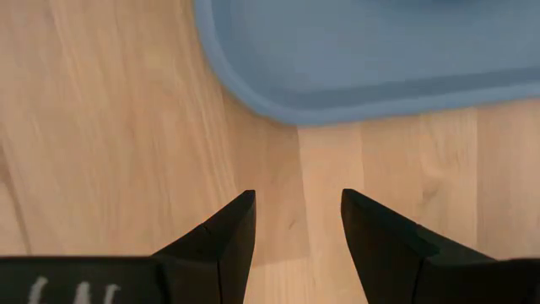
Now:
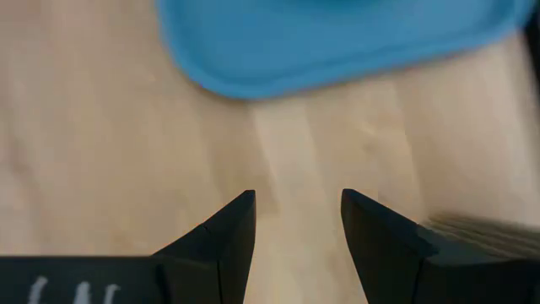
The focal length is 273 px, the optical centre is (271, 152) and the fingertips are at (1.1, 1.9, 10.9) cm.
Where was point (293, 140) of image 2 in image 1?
[341, 177]
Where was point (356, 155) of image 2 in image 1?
[412, 201]
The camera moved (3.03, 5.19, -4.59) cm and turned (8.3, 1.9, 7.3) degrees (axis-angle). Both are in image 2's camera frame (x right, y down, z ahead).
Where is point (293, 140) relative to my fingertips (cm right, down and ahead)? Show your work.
In image 1: (341, 177)
Lens distortion: small
With the camera's turn undone = (341, 177) rotated by (-8.3, -1.9, -7.3) degrees = (338, 208)
Parallax in y = 208 - 140 = 68 px
Pixels from centre = 208 - 152 = 56 px
Depth = (focal length * move down - pixels from centre * move ahead) / parallax = (273 * 5.19 - 56 * (-4.59)) / 68 = (1416.87 - (-257.04)) / 68 = 1673.91 / 68 = 24.6 cm
Right of the camera = (x - centre x) * depth / focal length = (293 - 271) * 24.6 / 273 = 2.0 cm
Down from the camera = (y - centre y) * depth / focal length = (140 - 152) * 24.6 / 273 = -1.1 cm
From the fingertips = (right, down, depth) - fingertips = (2.0, -1.1, 24.6) - (1.1, 1.9, 10.9) = (0.9, -3.0, 13.7) cm
Is that point where the fingertips would close? no
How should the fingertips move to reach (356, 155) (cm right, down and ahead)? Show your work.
In image 1: (412, 201)
Lens distortion: small
With the camera's turn undone = (412, 201) rotated by (-8.3, -1.9, -7.3) degrees = (413, 223)
Parallax in y = 223 - 155 = 68 px
Pixels from centre = 223 - 152 = 71 px
Depth = (focal length * move down - pixels from centre * move ahead) / parallax = (273 * 5.19 - 71 * (-4.59)) / 68 = (1416.87 - (-325.89)) / 68 = 1742.76 / 68 = 25.6 cm
Right of the camera = (x - centre x) * depth / focal length = (356 - 271) * 25.6 / 273 = 8.0 cm
Down from the camera = (y - centre y) * depth / focal length = (155 - 152) * 25.6 / 273 = 0.3 cm
From the fingertips = (right, down, depth) - fingertips = (8.0, 0.3, 25.6) - (1.1, 1.9, 10.9) = (6.9, -1.6, 14.7) cm
Is that point where the fingertips would close? no
